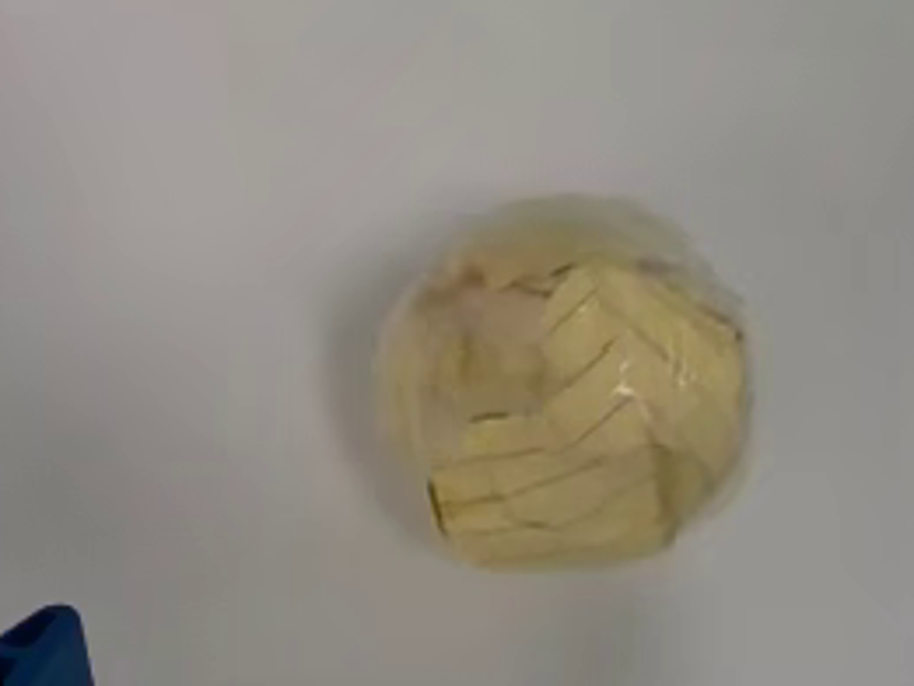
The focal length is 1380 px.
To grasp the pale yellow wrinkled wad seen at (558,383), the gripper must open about 6.0 centimeters.
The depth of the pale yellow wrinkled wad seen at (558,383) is 21.1 centimeters.
